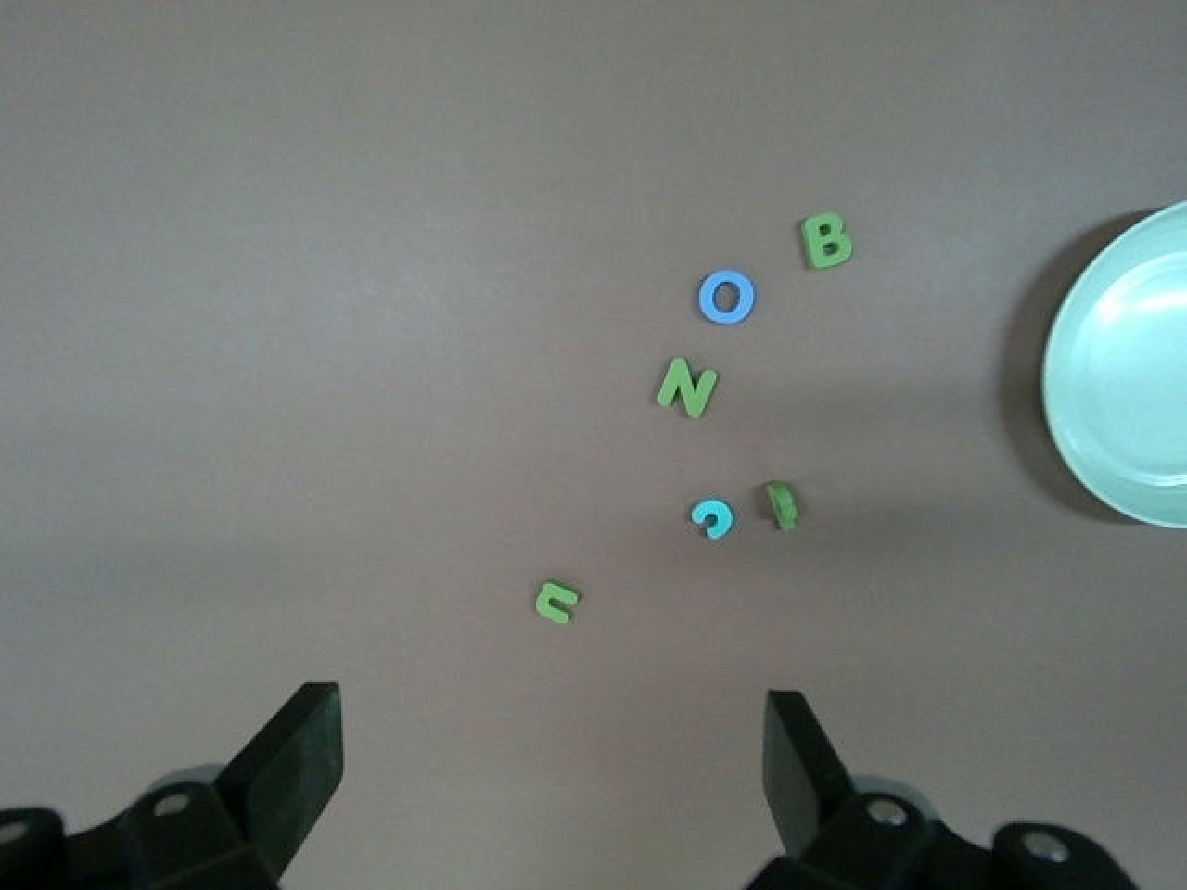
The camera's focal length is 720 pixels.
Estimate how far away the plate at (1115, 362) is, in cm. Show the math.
True size: about 16.1 cm
Opposite edges: (1114, 241), (1114, 507)
Apparent size = 507 - 241 = 266 px
Distance from the camera = focal length * true size / apparent size = 720 * 16.1 / 266 = 43.6 cm
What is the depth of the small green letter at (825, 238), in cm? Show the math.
True size: about 3.2 cm
Opposite edges: (819, 214), (834, 266)
Apparent size = sqrt((834 - 819)^2 + (266 - 214)^2) = 54 px
Distance from the camera = focal length * true size / apparent size = 720 * 3.2 / 54 = 42.7 cm
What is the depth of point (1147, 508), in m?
0.446
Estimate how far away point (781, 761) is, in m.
0.136
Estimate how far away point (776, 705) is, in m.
0.142
